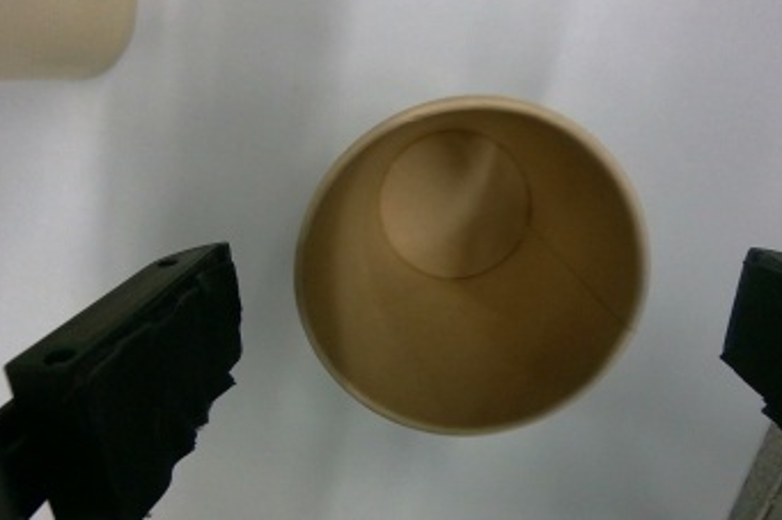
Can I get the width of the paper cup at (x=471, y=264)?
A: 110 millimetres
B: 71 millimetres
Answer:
B
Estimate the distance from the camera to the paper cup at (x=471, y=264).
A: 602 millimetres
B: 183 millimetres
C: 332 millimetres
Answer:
B
